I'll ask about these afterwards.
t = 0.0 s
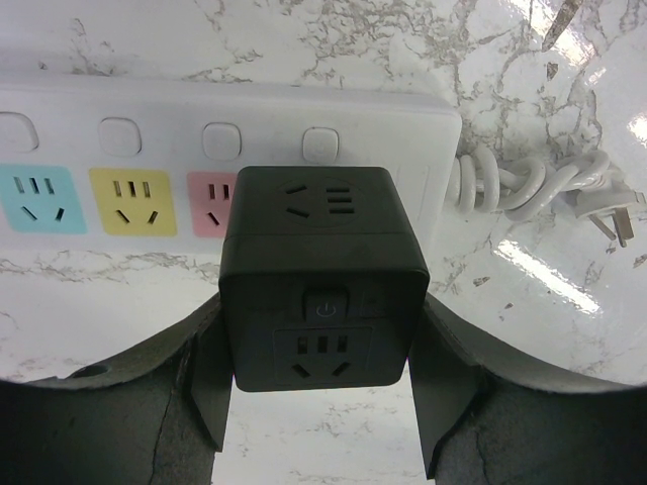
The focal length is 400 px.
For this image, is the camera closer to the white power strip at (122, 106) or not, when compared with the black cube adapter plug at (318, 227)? nope
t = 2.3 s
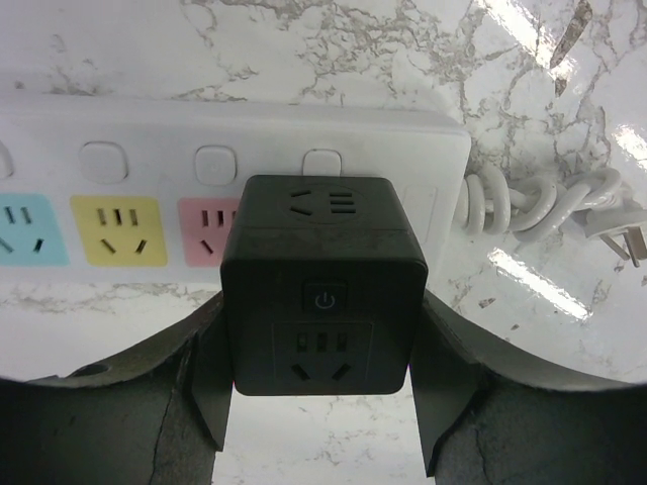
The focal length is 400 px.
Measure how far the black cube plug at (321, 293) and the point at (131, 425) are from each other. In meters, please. 0.057 metres
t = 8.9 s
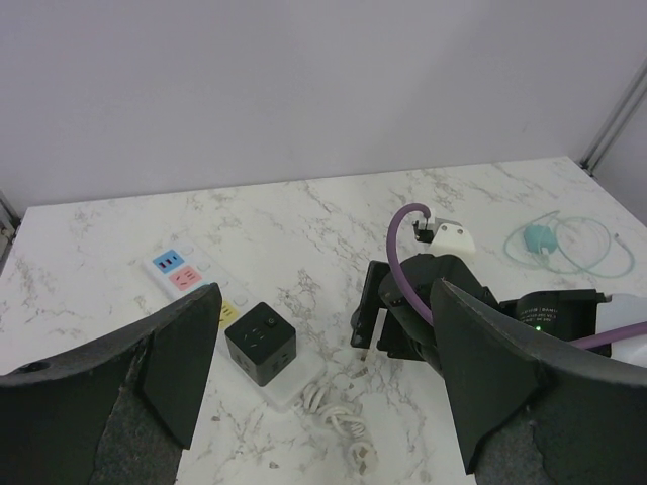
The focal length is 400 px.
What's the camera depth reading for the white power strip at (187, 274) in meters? 0.558 metres
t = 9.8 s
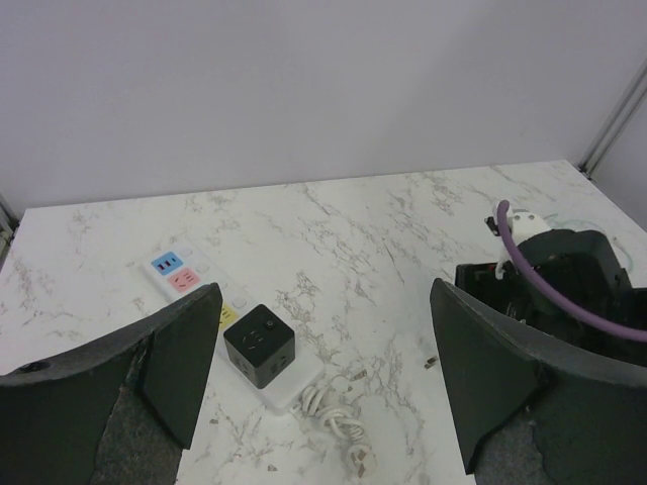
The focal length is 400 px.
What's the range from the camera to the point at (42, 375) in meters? 0.069 metres
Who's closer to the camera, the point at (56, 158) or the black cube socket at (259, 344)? the black cube socket at (259, 344)
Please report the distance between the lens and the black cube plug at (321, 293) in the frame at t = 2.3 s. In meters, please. 0.110 metres
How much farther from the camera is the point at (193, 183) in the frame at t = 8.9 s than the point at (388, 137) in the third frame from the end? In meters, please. 0.564 metres
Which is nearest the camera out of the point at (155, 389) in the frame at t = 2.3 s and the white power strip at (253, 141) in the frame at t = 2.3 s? the point at (155, 389) in the frame at t = 2.3 s
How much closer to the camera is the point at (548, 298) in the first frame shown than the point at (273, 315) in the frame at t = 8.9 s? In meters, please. 0.184 metres
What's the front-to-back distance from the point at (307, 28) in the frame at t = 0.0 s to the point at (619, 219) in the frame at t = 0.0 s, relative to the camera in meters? 0.030 metres
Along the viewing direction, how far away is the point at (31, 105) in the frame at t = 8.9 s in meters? 0.558 metres
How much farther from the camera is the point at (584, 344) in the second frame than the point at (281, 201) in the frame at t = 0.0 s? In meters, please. 0.145 metres
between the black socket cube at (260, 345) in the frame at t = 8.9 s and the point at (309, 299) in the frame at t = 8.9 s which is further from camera the point at (309, 299) in the frame at t = 8.9 s
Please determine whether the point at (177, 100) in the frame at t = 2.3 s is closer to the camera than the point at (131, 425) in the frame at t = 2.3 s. nope
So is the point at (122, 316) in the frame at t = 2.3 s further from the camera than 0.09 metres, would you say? yep
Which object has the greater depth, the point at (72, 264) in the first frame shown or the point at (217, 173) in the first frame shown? the point at (72, 264) in the first frame shown
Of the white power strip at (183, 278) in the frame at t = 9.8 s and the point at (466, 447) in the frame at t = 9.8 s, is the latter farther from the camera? nope
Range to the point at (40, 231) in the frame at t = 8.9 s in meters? 0.632 metres
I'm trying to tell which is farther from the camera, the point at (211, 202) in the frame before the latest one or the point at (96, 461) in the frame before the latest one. the point at (211, 202) in the frame before the latest one
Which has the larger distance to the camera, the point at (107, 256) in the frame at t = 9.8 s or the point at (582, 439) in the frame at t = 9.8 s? the point at (107, 256) in the frame at t = 9.8 s
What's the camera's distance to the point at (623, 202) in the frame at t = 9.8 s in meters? 0.858 metres
